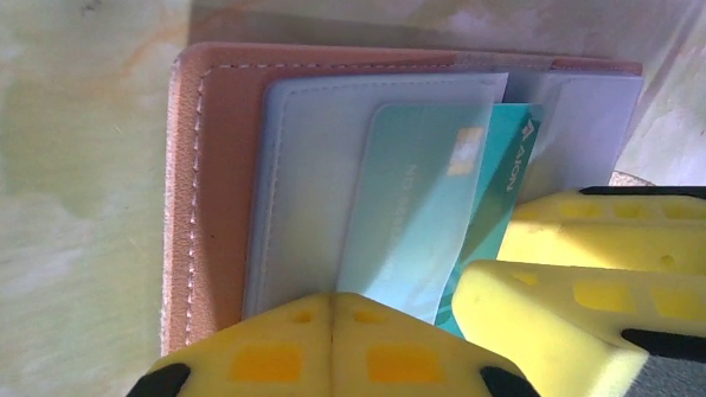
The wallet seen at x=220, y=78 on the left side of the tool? Yes.
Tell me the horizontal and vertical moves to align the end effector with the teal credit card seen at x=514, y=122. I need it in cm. Move 4 cm right and 2 cm up to align with the teal credit card seen at x=514, y=122.
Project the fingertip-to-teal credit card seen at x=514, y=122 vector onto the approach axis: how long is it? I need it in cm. Roughly 3 cm.
